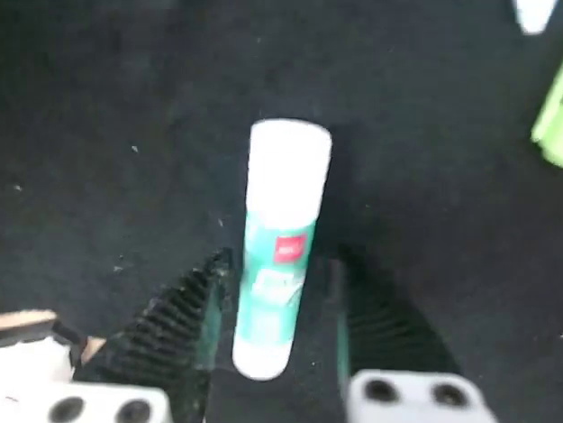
[INFO] viewer distance to the spot at 350,168: 12 cm
[INFO] the spot at 413,49 to the spot at 152,208 straight line: 9 cm
[INFO] the spot at 413,49 compared to the spot at 168,228, nearer: The spot at 413,49
[INFO] distant one of the spot at 105,409, the spot at 122,151: The spot at 122,151
[INFO] the spot at 172,159 z distance from camera: 12 cm
[INFO] depth of the spot at 152,208: 13 cm
